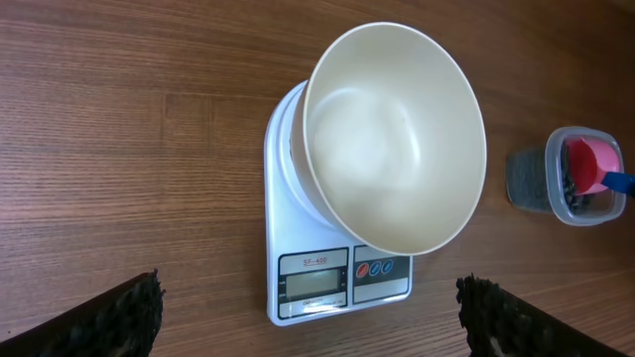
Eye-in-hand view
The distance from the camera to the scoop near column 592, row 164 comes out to 39.2 centimeters.
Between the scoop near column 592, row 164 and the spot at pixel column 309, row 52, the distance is 37.1 centimeters.
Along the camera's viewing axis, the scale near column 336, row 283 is 28.9 centimeters out.
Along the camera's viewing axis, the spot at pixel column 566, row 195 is 38.3 centimeters out.
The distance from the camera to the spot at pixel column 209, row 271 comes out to 26.0 centimeters.
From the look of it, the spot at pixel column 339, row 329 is 30.8 centimeters from the camera.
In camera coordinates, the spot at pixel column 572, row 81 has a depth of 53.8 centimeters.
